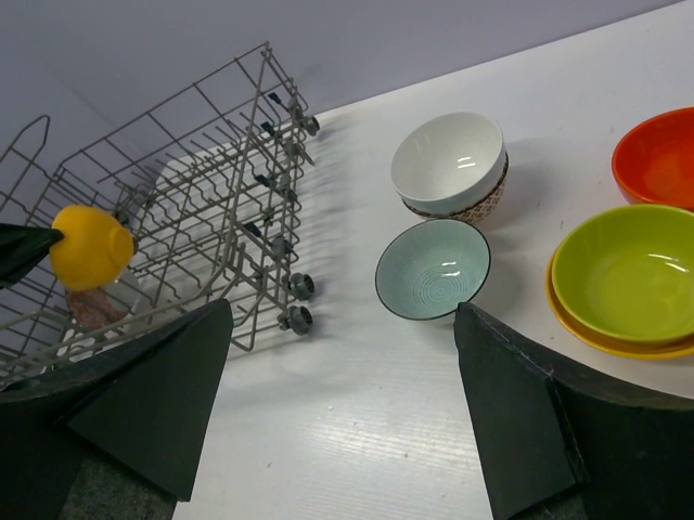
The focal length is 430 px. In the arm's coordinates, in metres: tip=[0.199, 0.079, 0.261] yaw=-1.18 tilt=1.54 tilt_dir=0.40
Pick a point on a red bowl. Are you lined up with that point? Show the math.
Red bowl: pixel (654, 156)
Where the gripper would land if lowered straight down: (509, 463)
Gap right in the picture: about 0.184 m
Gap up in the picture: about 0.225 m
Picture right, in the arm's axes = (cos(yaw), sin(yaw)) = (cos(-1.18), sin(-1.18)) = (0.381, -0.925)
Picture up, in the arm's axes = (-sin(yaw), cos(yaw)) = (0.925, 0.381)
Move = gap right * picture right + gap up * picture up = 0.184 * (0.381, -0.925) + 0.225 * (0.925, 0.381) = (0.278, -0.084) m
New position = tip + move = (0.199, 0.079) + (0.278, -0.084) = (0.477, -0.005) m
Distance to move = sqrt(0.278^2 + (-0.084)^2) = 0.290 m
Lined up (within 0.02 m)? 0.290 >= 0.02, so no
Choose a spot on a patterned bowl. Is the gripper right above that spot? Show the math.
Patterned bowl: pixel (432, 270)
Where the gripper would land if lowered straight down: (509, 463)
Gap right in the picture: about -0.032 m
Gap up in the picture: about 0.175 m
Picture right, in the arm's axes = (cos(yaw), sin(yaw)) = (cos(-1.18), sin(-1.18)) = (0.381, -0.925)
Picture up, in the arm's axes = (-sin(yaw), cos(yaw)) = (0.925, 0.381)
Move = gap right * picture right + gap up * picture up = -0.032 * (0.381, -0.925) + 0.175 * (0.925, 0.381) = (0.150, 0.096) m
New position = tip + move = (0.199, 0.079) + (0.150, 0.096) = (0.349, 0.175) m
Distance to move = sqrt(0.150^2 + 0.096^2) = 0.178 m
Lined up (within 0.02 m)? 0.178 >= 0.02, so no
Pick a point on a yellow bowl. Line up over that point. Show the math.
Yellow bowl: pixel (622, 270)
Where the gripper would land if lowered straight down: (509, 463)
Gap right in the picture: about 0.124 m
Gap up in the picture: about 0.128 m
Picture right, in the arm's axes = (cos(yaw), sin(yaw)) = (cos(-1.18), sin(-1.18)) = (0.381, -0.925)
Picture up, in the arm's axes = (-sin(yaw), cos(yaw)) = (0.925, 0.381)
Move = gap right * picture right + gap up * picture up = 0.124 * (0.381, -0.925) + 0.128 * (0.925, 0.381) = (0.166, -0.066) m
New position = tip + move = (0.199, 0.079) + (0.166, -0.066) = (0.365, 0.013) m
Distance to move = sqrt(0.166^2 + (-0.066)^2) = 0.179 m
Already lined up (within 0.02 m)? 0.179 >= 0.02, so no
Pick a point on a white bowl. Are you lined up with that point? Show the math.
White bowl: pixel (447, 167)
Where the gripper would land if lowered straight down: (509, 463)
Gap right in the picture: about 0.007 m (as if seen from straight overhead; perspective puts the point's pixel left of the landing spot)
Gap up in the picture: about 0.285 m
Picture right, in the arm's axes = (cos(yaw), sin(yaw)) = (cos(-1.18), sin(-1.18)) = (0.381, -0.925)
Picture up, in the arm's axes = (-sin(yaw), cos(yaw)) = (0.925, 0.381)
Move = gap right * picture right + gap up * picture up = 0.007 * (0.381, -0.925) + 0.285 * (0.925, 0.381) = (0.266, 0.102) m
New position = tip + move = (0.199, 0.079) + (0.266, 0.102) = (0.465, 0.181) m
Distance to move = sqrt(0.266^2 + 0.102^2) = 0.285 m
Lined up (within 0.02 m)? 0.285 >= 0.02, so no
